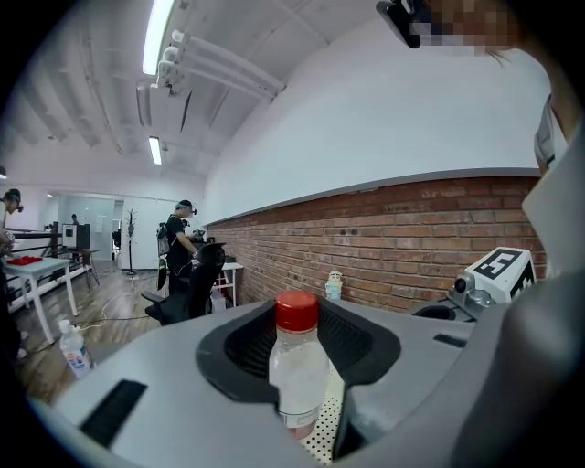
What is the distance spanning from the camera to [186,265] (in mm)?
1485

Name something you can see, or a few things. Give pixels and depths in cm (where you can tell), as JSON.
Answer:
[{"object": "person", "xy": [179, 239], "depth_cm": 141.4}, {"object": "bottle", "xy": [298, 365]}, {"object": "office chair", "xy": [186, 289]}, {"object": "brick wall", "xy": [411, 239], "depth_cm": 54.6}]

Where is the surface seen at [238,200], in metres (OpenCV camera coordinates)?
(-0.722, -0.411, 1.698)

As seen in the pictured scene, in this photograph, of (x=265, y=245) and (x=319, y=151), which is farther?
(x=265, y=245)

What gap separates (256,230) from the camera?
157.3cm

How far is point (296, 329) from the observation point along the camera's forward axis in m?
0.088

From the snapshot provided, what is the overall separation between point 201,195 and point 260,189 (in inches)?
154.34

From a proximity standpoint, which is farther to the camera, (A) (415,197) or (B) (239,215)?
(B) (239,215)

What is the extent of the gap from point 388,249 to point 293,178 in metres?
0.757

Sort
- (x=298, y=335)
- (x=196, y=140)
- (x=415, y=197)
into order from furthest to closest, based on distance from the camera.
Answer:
(x=196, y=140) > (x=415, y=197) > (x=298, y=335)

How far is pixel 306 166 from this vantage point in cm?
88.2

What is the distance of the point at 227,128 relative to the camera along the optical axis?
2.139 meters

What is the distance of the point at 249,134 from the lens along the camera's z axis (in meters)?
1.686

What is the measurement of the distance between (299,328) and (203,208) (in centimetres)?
483.1

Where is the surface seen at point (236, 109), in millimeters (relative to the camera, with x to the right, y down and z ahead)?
(-940, -2013, 1718)

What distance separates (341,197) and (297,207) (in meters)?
0.384

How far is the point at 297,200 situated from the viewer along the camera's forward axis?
3.226ft

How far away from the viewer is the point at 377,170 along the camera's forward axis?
560mm
